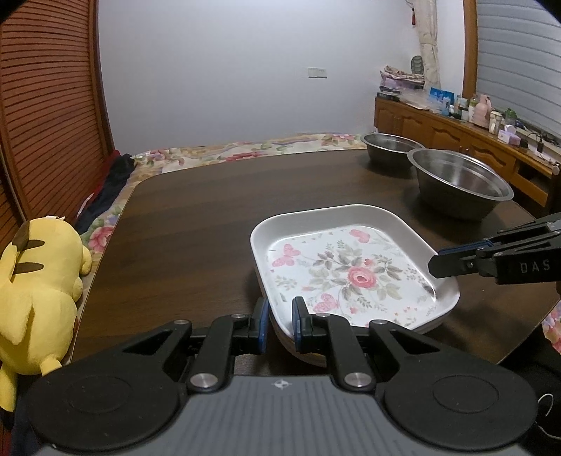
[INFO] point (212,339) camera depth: 3 inches.
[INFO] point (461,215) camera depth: 11 inches.
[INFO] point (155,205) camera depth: 14 inches.
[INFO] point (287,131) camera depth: 85 inches.
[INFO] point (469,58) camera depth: 48 inches.
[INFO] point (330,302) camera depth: 7 inches.
